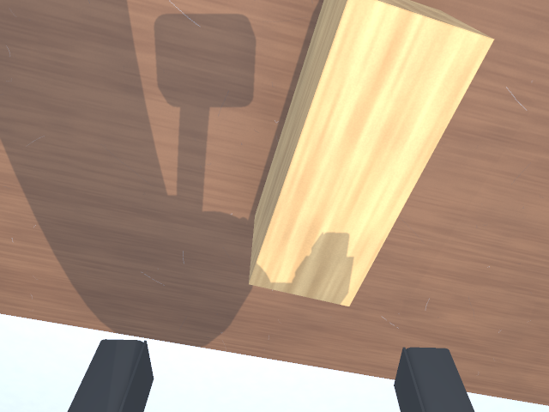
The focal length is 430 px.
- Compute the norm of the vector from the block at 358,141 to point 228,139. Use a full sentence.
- From the block at 358,141 to point 228,139 it is 9.7 cm.
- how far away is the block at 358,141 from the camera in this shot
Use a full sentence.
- In this image, the depth of the block at 358,141 is roughly 18.5 cm.
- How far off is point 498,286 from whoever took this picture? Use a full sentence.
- The range from the camera to point 498,286 is 31.9 cm.
